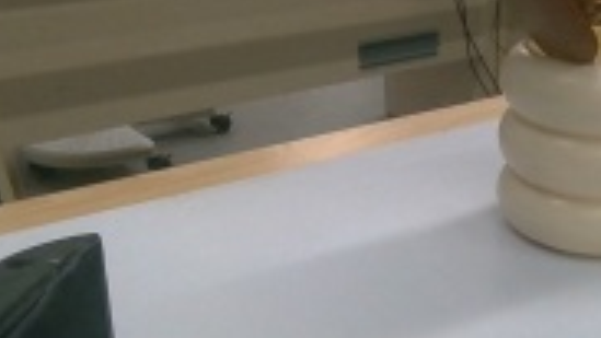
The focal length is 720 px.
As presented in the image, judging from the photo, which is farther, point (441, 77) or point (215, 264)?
point (441, 77)

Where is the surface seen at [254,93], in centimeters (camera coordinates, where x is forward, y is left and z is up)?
(161.1, 9.7, 16.5)

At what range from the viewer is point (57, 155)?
6.646 ft

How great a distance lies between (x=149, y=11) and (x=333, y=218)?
113.5 cm

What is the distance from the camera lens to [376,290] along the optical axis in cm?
34.3

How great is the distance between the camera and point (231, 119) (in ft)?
7.724

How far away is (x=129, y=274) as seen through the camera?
0.380 metres

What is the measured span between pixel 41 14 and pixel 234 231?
1.113m

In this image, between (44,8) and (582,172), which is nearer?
(582,172)

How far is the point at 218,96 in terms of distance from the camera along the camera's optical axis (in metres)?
1.584

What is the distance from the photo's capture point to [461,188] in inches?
17.28

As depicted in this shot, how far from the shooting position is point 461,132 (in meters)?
0.524

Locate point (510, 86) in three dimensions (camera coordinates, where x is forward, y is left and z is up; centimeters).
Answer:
(34.7, -10.4, 4.1)

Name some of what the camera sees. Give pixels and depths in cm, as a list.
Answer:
- cup (599, 146): 32.3 cm

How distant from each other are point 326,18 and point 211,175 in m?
1.118

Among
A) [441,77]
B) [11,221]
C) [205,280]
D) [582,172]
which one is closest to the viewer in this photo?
[582,172]

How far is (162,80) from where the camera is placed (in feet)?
5.001

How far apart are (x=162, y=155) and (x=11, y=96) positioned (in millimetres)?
686
